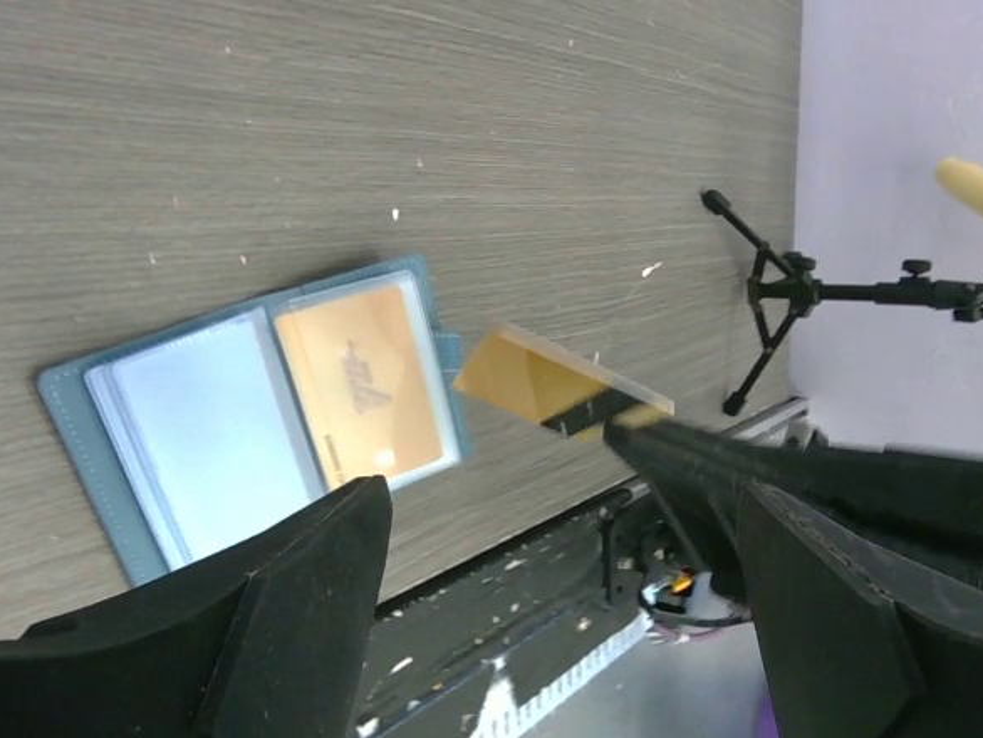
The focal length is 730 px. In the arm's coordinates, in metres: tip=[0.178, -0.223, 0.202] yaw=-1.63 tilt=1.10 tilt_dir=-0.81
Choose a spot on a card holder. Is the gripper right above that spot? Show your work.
Card holder: pixel (182, 435)
Going straight down, the gripper lands at: (153, 408)
Gap right in the picture ≈ 0.010 m
Gap up in the picture ≈ -0.010 m
Picture right, in the arm's axes = (cos(yaw), sin(yaw)) = (cos(-1.63), sin(-1.63)) = (-0.059, -0.998)
Picture up, in the arm's axes = (-sin(yaw), cos(yaw)) = (0.998, -0.059)
Move = gap right · picture right + gap up · picture up = 0.010 · (-0.059, -0.998) + (-0.010) · (0.998, -0.059) = (-0.011, -0.009) m
Target = tip + move = (0.178, -0.223) + (-0.011, -0.009) = (0.167, -0.232) m
Distance to move = √((-0.011)² + (-0.009)²) = 0.014 m
Lined up (within 0.02 m)? 0.014 < 0.02, so yes
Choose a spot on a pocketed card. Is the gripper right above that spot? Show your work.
Pocketed card: pixel (368, 398)
Going straight down, the gripper lands at: (153, 408)
Gap right in the picture ≈ 0.085 m
Gap up in the picture ≈ -0.005 m
Picture right, in the arm's axes = (cos(yaw), sin(yaw)) = (cos(-1.63), sin(-1.63)) = (-0.059, -0.998)
Picture up, in the arm's axes = (-sin(yaw), cos(yaw)) = (0.998, -0.059)
Move = gap right · picture right + gap up · picture up = 0.085 · (-0.059, -0.998) + (-0.005) · (0.998, -0.059) = (-0.010, -0.085) m
Target = tip + move = (0.178, -0.223) + (-0.010, -0.085) = (0.168, -0.308) m
Distance to move = √((-0.010)² + (-0.085)²) = 0.086 m
Lined up (within 0.02 m)? 0.086 ≥ 0.02, so no
